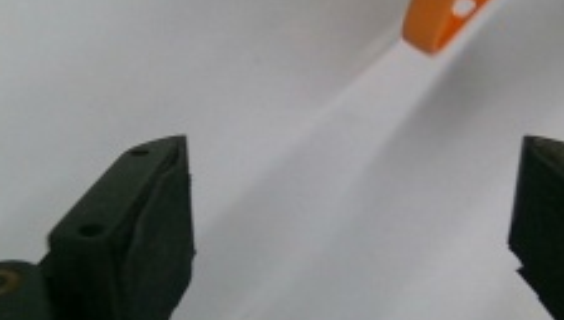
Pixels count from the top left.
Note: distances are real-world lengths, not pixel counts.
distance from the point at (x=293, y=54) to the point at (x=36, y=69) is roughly 9.0 centimetres
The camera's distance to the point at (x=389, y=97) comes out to 21.1 centimetres.
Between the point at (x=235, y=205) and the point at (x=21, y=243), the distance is 6.8 centimetres.
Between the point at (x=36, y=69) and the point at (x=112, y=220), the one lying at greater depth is the point at (x=36, y=69).
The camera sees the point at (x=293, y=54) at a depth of 21.0 centimetres.
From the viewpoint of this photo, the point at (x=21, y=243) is 17.6 centimetres away.
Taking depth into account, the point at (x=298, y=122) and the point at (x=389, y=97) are 3.8 centimetres apart.
